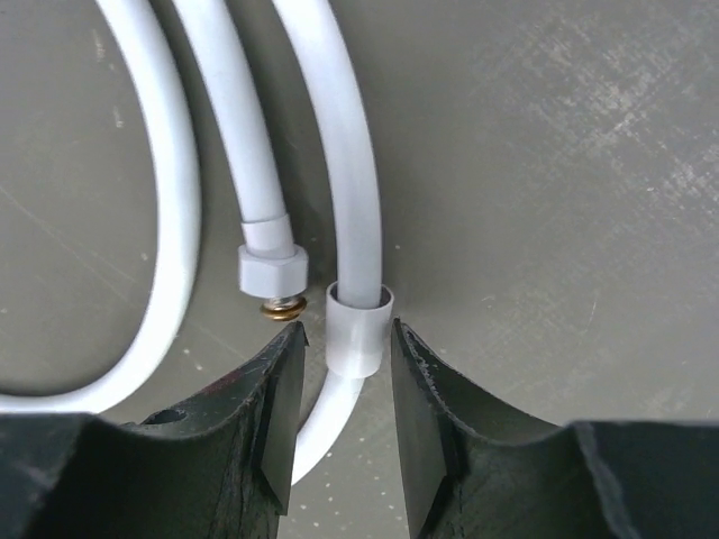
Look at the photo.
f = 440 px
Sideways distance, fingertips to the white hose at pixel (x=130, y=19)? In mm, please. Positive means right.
-67

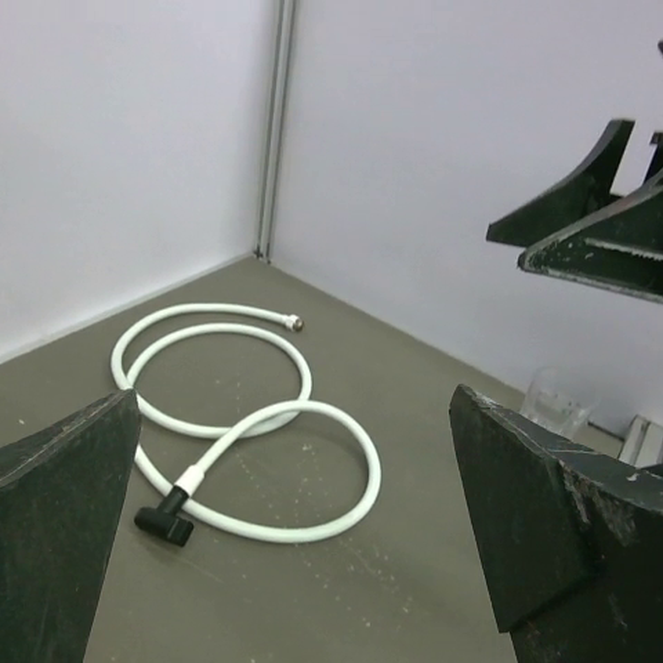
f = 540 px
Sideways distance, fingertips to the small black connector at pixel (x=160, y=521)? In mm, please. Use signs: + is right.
-129

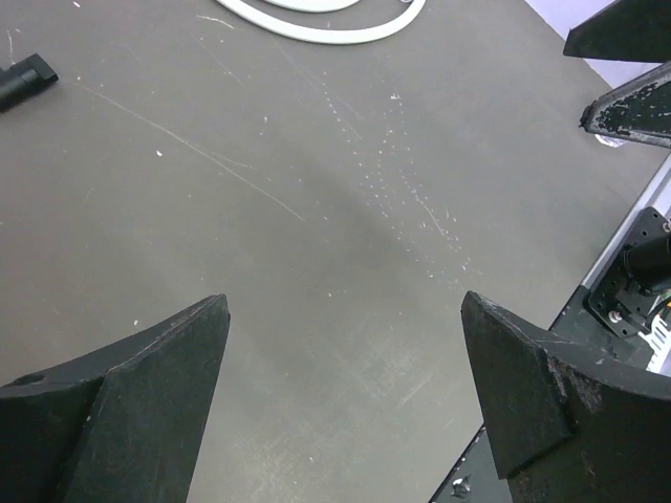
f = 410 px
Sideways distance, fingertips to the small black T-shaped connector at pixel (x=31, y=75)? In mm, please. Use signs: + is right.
-274

